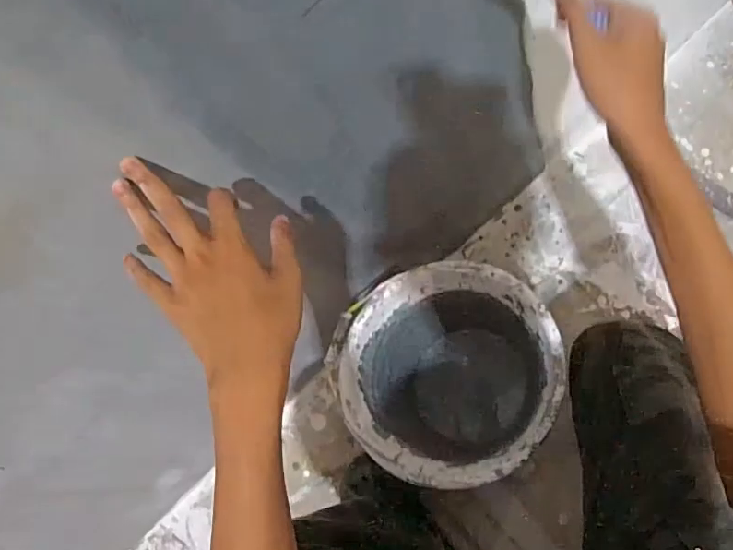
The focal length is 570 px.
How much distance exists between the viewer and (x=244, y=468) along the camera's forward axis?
1.121 ft

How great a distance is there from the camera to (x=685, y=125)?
0.845 m

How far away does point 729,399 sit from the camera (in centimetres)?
31.6

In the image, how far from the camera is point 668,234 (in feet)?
1.129

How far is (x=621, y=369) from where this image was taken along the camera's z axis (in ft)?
1.901

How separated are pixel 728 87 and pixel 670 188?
721mm

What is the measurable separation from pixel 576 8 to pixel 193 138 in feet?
1.000

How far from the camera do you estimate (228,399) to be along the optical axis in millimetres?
357

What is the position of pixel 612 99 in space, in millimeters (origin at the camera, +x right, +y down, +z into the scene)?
(163, -120, 341)

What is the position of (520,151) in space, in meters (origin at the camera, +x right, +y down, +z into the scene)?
(0.224, -0.182, 0.796)

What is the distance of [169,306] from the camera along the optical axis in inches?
16.06

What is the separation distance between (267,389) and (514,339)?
0.627m

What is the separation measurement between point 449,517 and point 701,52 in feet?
3.029

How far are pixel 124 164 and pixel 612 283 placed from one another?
733 millimetres

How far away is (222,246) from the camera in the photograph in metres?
0.401

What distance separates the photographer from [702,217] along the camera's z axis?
0.329 metres

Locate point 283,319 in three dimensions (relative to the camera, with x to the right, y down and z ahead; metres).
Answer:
(-0.057, 0.030, 0.385)
